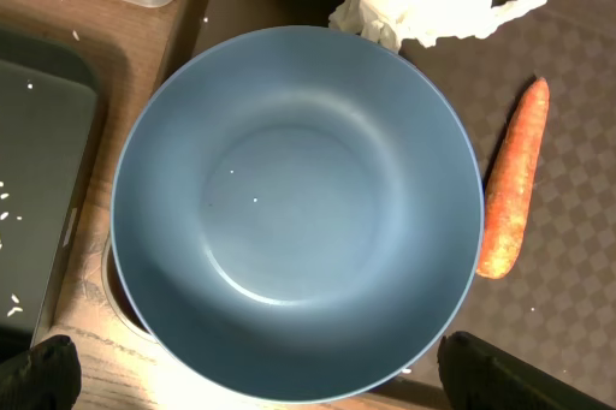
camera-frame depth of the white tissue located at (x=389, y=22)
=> I'd estimate 23.5 centimeters.
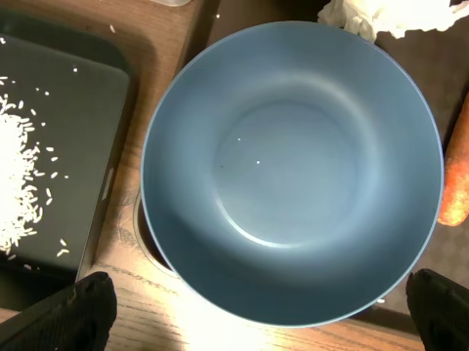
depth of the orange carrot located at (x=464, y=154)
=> I'd estimate 24.3 centimeters.
